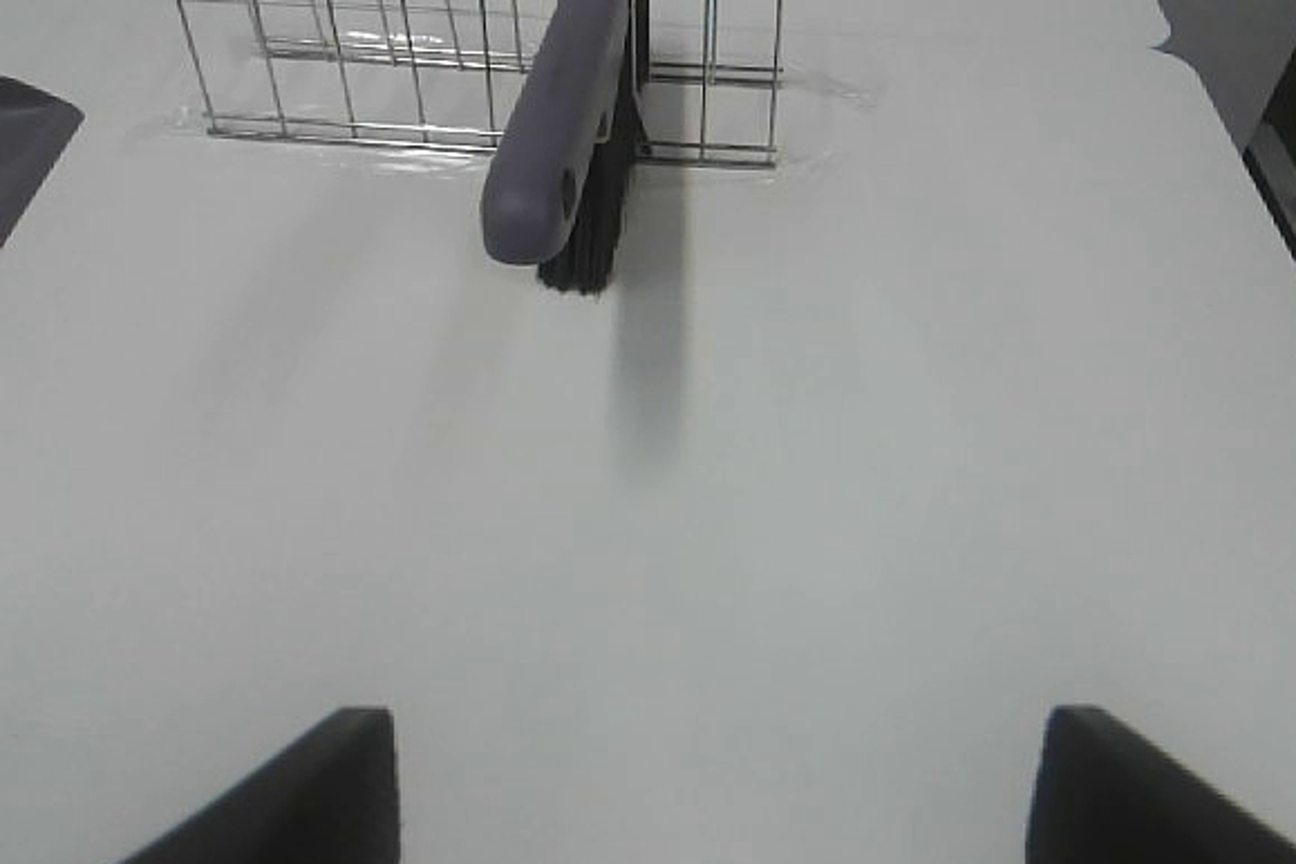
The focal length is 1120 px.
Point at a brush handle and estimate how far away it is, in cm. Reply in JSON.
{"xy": [560, 121], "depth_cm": 39.8}
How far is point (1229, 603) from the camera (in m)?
0.423
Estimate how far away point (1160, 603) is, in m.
0.421
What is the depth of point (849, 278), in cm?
53.9
